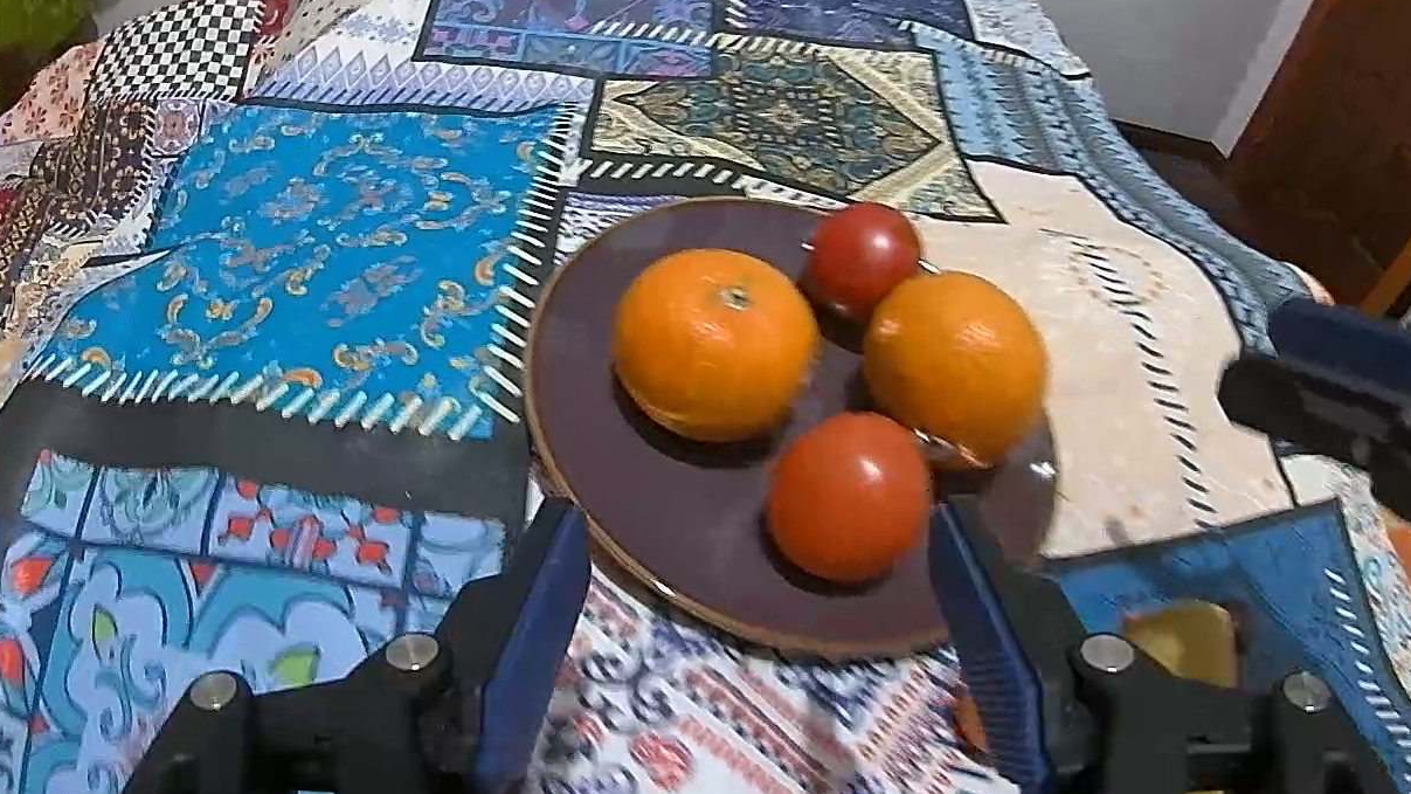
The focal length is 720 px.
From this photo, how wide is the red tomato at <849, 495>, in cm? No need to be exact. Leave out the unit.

5

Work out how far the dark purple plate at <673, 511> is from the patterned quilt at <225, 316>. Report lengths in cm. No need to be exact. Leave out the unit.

19

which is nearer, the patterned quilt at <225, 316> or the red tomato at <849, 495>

red tomato

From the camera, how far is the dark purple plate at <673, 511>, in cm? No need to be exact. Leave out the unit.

21

